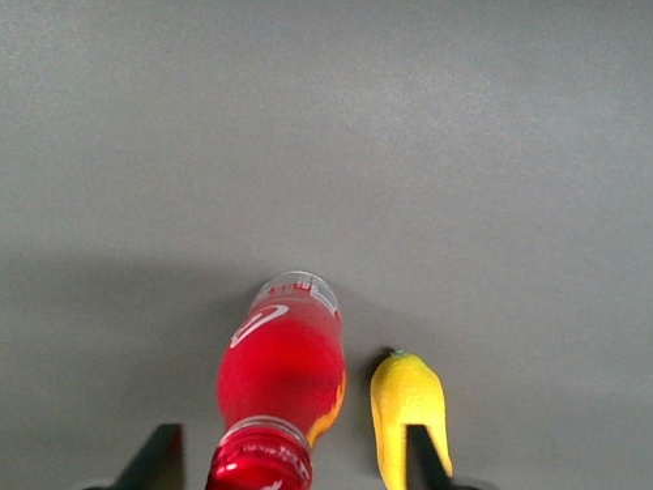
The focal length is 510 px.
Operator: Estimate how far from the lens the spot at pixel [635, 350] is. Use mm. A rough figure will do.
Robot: 299 millimetres
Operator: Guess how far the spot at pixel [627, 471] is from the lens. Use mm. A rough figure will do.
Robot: 308 millimetres
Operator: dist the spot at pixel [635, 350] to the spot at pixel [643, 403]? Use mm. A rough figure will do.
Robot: 35 millimetres
